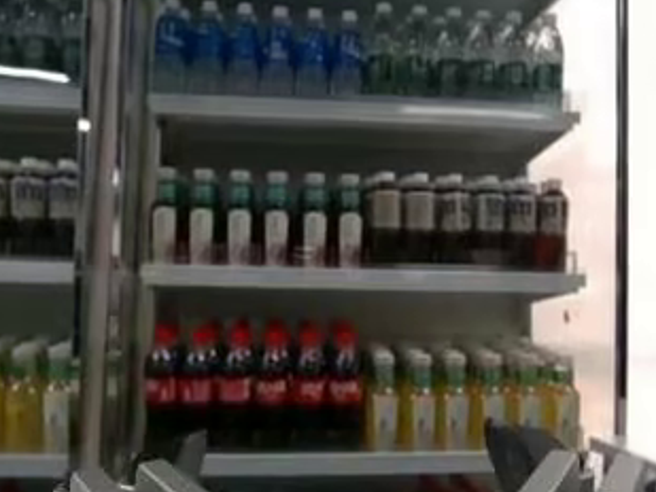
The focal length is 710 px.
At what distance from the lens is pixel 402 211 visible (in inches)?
55.90

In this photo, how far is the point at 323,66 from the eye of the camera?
4.789 ft

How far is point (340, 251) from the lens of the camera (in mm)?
1394

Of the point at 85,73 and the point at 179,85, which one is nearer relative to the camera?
the point at 85,73

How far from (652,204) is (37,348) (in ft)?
5.443

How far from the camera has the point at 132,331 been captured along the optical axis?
4.325 ft

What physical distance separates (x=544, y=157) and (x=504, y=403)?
782 millimetres

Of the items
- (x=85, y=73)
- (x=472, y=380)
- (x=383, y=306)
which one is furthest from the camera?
(x=383, y=306)

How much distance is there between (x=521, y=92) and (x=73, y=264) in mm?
963

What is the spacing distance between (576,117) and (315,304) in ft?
2.307

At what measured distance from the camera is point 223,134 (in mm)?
1548

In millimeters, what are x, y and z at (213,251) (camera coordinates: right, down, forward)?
(-226, 12, 1396)

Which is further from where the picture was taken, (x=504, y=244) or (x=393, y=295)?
(x=393, y=295)

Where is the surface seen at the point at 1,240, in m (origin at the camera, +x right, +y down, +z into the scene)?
(-0.627, -0.009, 1.354)

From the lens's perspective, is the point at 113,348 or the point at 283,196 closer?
the point at 113,348

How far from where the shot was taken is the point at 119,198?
125.7 centimetres

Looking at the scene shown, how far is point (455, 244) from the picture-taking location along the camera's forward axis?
1427 mm

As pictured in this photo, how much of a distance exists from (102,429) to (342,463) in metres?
0.438

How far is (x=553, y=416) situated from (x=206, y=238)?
2.513 feet

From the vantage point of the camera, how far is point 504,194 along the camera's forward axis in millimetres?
1432

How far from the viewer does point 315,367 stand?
1.352 metres

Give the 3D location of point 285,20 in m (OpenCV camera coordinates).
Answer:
(-0.086, -0.455, 1.454)

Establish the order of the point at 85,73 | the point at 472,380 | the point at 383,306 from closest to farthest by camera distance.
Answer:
the point at 85,73, the point at 472,380, the point at 383,306
